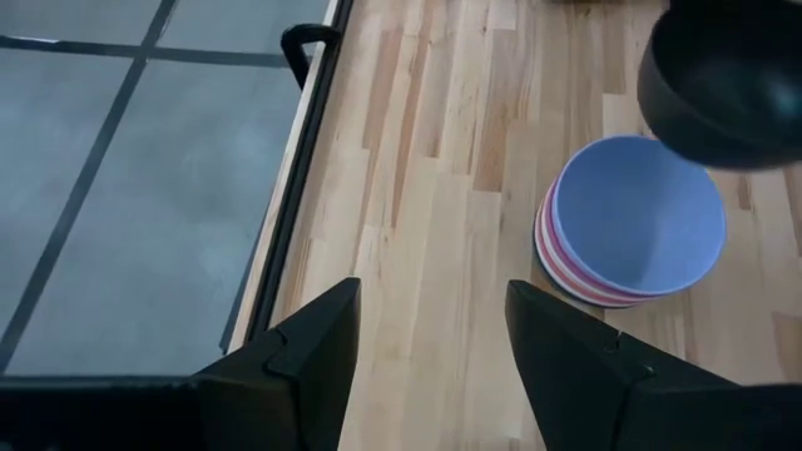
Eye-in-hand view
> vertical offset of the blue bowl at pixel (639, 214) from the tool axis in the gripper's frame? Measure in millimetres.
77mm down.
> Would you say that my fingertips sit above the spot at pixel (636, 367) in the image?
Yes.
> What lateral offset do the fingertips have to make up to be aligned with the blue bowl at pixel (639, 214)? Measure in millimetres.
240mm right.
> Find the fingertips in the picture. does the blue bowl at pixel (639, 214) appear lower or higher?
Higher.
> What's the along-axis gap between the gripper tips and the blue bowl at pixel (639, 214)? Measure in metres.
Approximately 0.313m.
